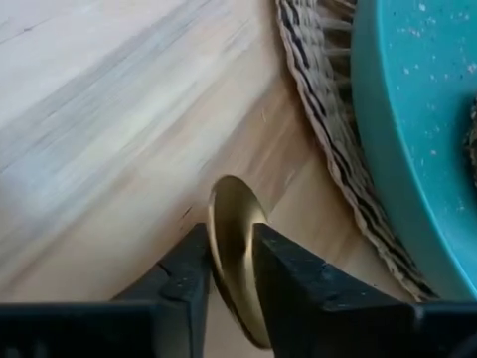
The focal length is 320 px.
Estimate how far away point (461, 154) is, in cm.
16.7
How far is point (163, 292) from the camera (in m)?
0.061
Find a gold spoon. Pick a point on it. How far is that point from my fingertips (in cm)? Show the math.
Where the fingertips would meet: pixel (231, 238), depth ~ 11.0 cm
Gold spoon: pixel (236, 253), depth ~ 9.6 cm
Forward = object depth - fingertip depth = 9.6 - 11.0 = -1.4 cm
Right of the fingertips ~ 0.0 cm
Down from the fingertips ~ 0.2 cm
Straight-line distance = sqrt(forward**2 + right**2 + down**2) = sqrt((-1.4)**2 + 0.0**2 + 0.2**2) = 1.4 cm
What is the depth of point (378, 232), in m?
0.140
